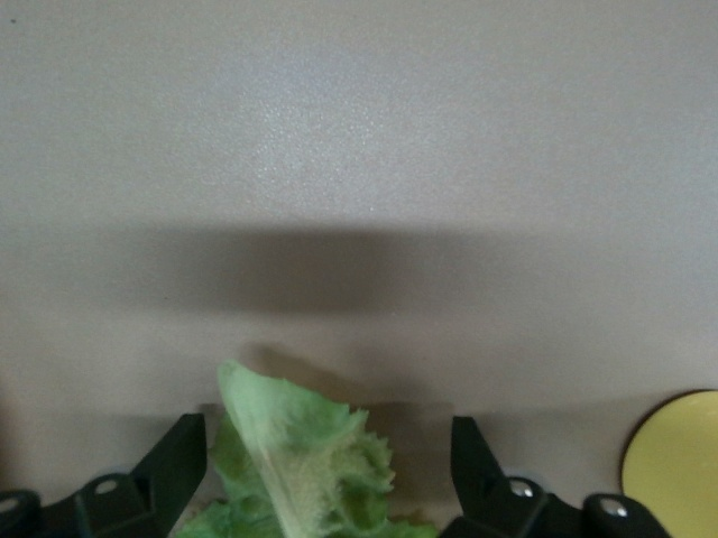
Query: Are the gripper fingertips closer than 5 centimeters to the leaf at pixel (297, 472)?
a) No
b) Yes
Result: b)
